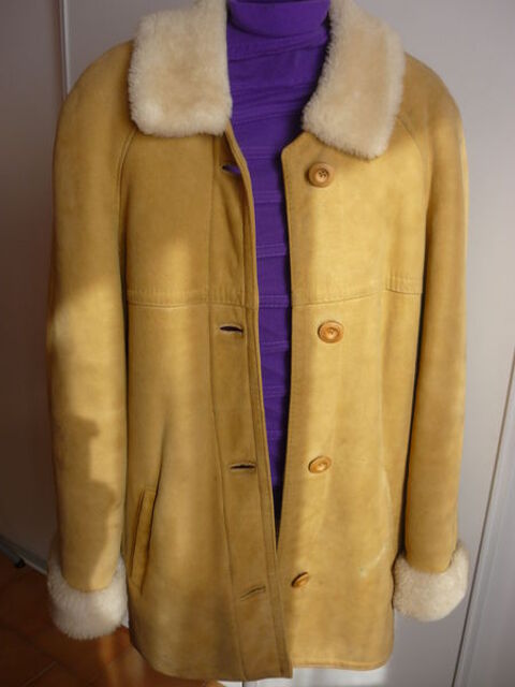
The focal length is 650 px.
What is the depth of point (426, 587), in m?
0.993
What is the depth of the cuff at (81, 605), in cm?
100.9
